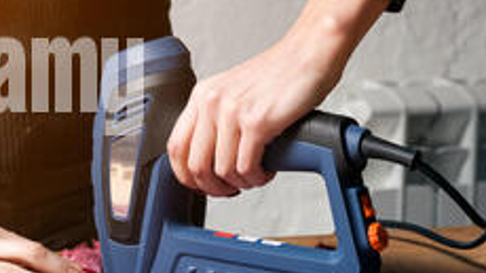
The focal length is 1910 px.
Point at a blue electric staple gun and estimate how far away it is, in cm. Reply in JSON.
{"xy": [178, 214], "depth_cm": 127.2}
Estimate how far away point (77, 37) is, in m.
1.387
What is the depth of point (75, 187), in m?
1.417
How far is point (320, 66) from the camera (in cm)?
120.5
